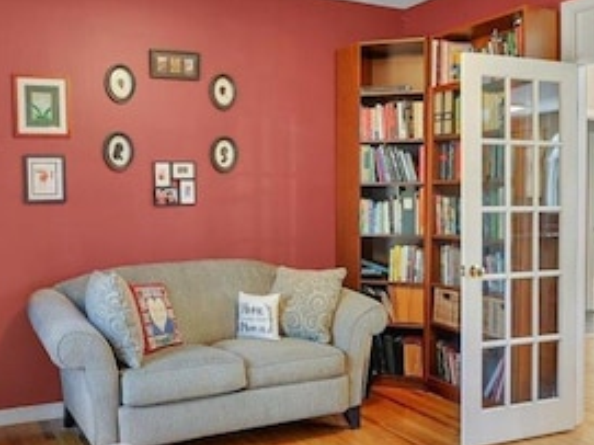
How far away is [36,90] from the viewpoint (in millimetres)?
3700

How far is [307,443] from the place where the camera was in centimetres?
346

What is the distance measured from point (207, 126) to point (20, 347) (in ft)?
5.63

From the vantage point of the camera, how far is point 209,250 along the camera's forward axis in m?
4.23

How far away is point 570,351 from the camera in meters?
3.65

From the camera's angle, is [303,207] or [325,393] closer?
[325,393]

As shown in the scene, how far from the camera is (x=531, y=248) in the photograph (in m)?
3.65

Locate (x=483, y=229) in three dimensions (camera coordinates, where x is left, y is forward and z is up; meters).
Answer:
(-0.97, 3.51, -0.03)

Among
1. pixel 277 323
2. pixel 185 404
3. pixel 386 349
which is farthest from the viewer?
pixel 386 349

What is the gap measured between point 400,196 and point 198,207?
1373mm

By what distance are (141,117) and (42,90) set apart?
58cm

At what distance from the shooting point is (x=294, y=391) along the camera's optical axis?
136 inches

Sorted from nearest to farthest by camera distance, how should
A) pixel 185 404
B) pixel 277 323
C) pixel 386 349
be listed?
pixel 185 404, pixel 277 323, pixel 386 349

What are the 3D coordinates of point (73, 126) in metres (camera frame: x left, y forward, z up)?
(1.30, 3.80, 0.56)

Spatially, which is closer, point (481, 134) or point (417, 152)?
point (481, 134)

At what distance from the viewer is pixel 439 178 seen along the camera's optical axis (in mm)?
4304

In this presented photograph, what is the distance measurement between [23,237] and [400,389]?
101 inches

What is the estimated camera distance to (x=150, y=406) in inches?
123

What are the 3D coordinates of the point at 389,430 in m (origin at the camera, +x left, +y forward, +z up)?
(-0.50, 3.67, -1.14)

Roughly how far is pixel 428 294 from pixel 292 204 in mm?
1076

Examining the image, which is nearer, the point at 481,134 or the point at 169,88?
the point at 481,134

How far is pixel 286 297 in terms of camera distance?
3.89 meters

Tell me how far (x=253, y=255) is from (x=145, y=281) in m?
0.87
